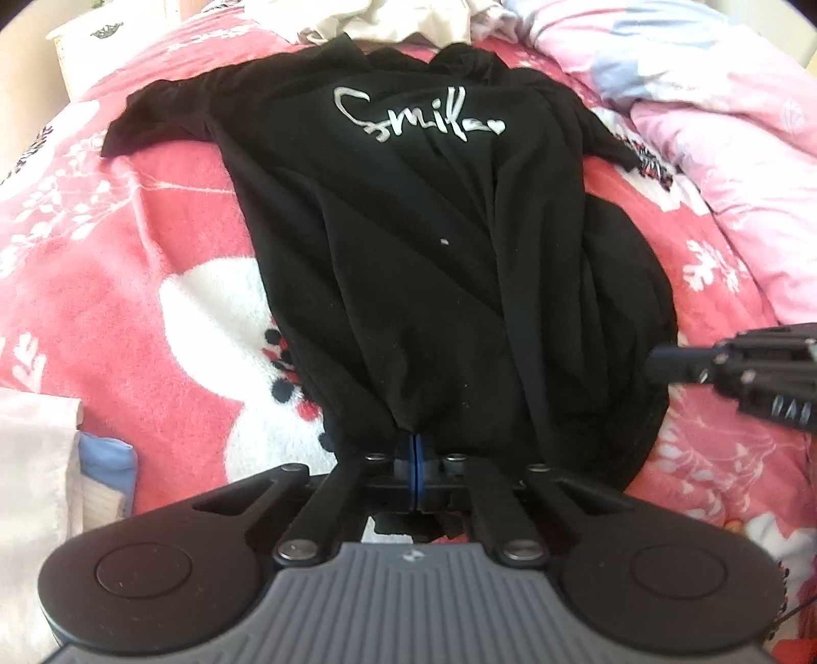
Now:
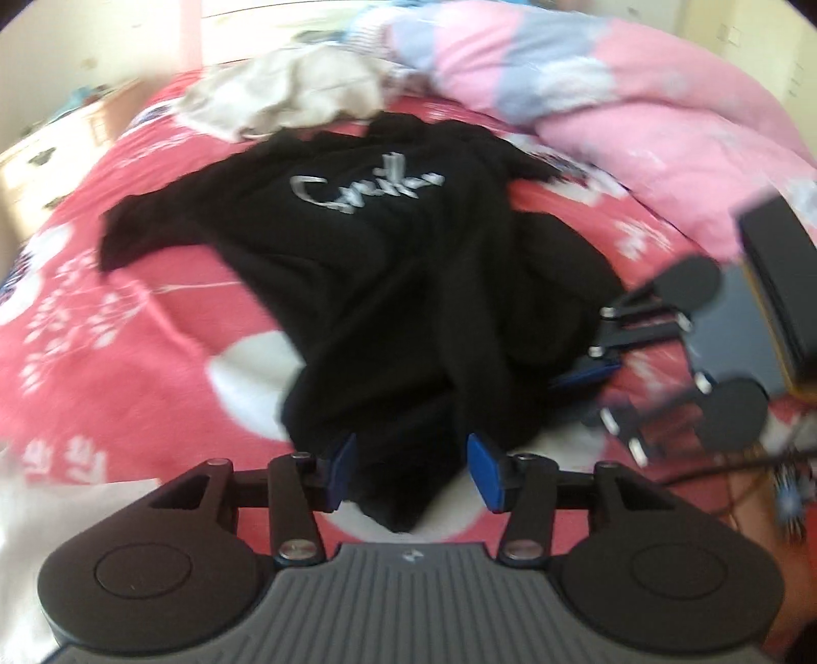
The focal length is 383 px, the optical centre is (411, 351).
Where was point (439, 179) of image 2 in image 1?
[501, 127]
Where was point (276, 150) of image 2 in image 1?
[328, 56]
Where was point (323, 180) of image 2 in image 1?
[366, 97]
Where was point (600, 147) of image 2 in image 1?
[694, 154]
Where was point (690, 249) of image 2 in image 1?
[756, 298]
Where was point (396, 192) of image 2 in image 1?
[445, 129]
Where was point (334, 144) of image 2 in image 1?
[395, 63]
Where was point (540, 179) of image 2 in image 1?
[620, 164]
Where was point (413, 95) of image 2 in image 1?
[504, 39]
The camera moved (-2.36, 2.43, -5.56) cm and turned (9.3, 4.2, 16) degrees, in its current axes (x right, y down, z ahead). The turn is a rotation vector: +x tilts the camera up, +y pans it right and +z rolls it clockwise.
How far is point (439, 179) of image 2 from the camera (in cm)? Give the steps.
Same point in image 1: (501, 127)
Lens distortion: too large to triangulate
Estimated depth ≈ 39.2 cm
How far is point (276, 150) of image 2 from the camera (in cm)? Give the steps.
Same point in image 1: (328, 56)
Lens distortion: too large to triangulate
Estimated depth ≈ 41.3 cm
